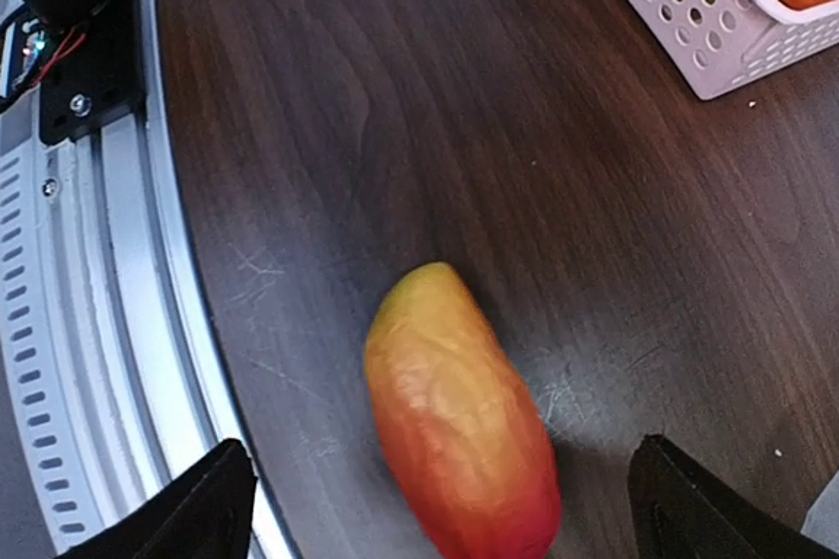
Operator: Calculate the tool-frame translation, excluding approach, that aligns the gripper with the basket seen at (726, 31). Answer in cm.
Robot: right by 12.3 centimeters and up by 8.6 centimeters
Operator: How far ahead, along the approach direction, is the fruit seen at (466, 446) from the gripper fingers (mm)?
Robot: roughly 29 millimeters
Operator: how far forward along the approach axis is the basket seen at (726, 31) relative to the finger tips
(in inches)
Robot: roughly 5.1 inches
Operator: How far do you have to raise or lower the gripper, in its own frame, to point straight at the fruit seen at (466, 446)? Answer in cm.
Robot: down by 2.7 centimeters
